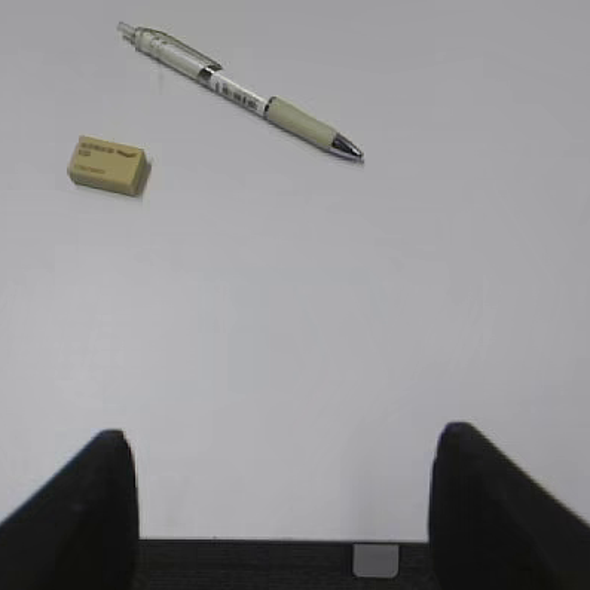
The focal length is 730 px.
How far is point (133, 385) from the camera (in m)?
0.323
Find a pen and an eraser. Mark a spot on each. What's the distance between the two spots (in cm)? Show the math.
Pen: pixel (155, 43), depth: about 37.8 cm
Eraser: pixel (103, 164), depth: about 34.9 cm
Gap in the image plane: about 7.1 cm
Depth gap = 37.8 - 34.9 = 2.9 cm
Distance = sqrt(gap in the image plane^2 + depth gap^2) = sqrt(7.1^2 + 2.9^2) = 7.7 cm
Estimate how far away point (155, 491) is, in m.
0.307
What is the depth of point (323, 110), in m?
0.378
